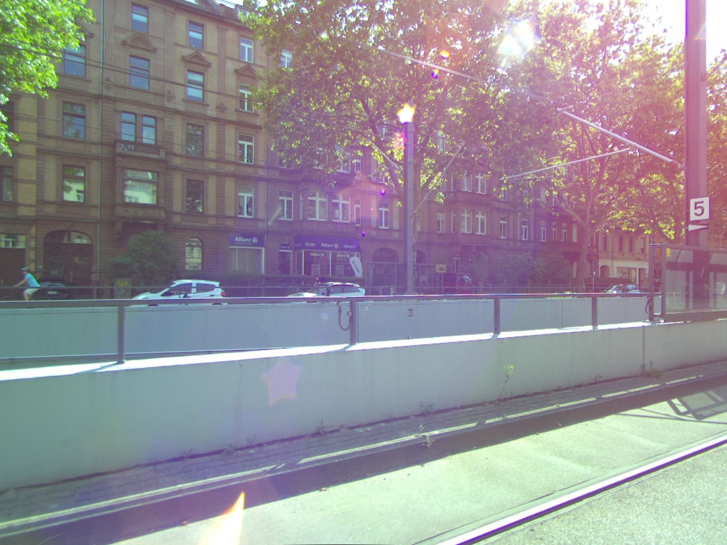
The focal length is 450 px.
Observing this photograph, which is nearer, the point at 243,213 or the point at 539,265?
the point at 243,213

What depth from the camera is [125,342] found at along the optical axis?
1004 centimetres

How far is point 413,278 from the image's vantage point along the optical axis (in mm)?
15091

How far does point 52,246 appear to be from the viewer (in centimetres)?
2574

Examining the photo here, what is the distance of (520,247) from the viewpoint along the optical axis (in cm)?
4873

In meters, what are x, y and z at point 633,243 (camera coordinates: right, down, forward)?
(35.41, -3.63, 60.83)

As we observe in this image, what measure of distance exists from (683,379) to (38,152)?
31.0 meters

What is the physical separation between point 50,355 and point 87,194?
21.0m

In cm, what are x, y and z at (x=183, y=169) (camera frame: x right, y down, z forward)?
(-1217, -667, 2961)

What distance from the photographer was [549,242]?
43.0 metres

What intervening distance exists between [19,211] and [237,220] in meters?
12.7

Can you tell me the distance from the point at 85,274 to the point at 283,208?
45.5 feet

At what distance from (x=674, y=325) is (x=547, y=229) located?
46323 mm

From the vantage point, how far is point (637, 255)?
61.6 meters

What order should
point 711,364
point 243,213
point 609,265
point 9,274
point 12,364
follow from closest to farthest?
point 711,364 → point 12,364 → point 9,274 → point 243,213 → point 609,265

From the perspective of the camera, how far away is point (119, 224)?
26.6 meters

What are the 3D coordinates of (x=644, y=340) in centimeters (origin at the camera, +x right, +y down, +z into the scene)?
(424, 99, 697)

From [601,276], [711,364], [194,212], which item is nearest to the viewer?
[711,364]

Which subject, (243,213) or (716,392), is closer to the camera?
(716,392)

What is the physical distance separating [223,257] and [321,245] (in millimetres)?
7191

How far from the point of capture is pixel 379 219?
39286mm

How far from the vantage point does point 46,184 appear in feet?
83.1

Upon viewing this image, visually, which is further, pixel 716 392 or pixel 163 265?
pixel 163 265
